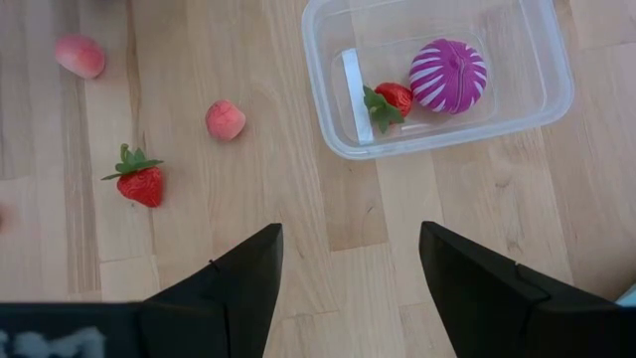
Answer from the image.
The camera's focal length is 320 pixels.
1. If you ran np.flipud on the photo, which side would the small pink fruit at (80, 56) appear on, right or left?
left
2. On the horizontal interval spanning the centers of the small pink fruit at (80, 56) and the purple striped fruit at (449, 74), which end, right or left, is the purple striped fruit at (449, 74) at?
right
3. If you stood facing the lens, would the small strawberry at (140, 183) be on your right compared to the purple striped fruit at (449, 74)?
yes
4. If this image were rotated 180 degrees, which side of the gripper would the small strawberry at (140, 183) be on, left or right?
right
